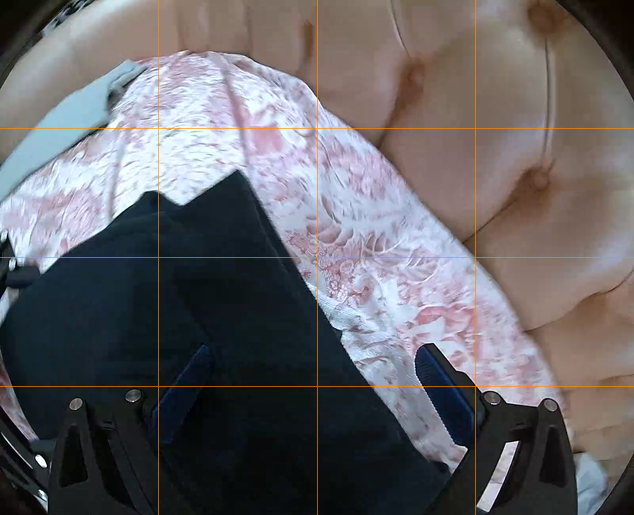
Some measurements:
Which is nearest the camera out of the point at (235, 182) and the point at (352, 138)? The point at (235, 182).
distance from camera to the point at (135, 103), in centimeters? 16.9 centimetres.
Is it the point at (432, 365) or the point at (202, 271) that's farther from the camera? The point at (202, 271).
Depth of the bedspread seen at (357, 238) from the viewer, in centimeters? 16.5 centimetres.
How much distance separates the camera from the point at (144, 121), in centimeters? 16.2 centimetres.
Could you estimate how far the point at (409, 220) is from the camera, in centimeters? 18.5 centimetres.
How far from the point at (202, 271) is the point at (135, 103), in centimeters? 23.9 centimetres.
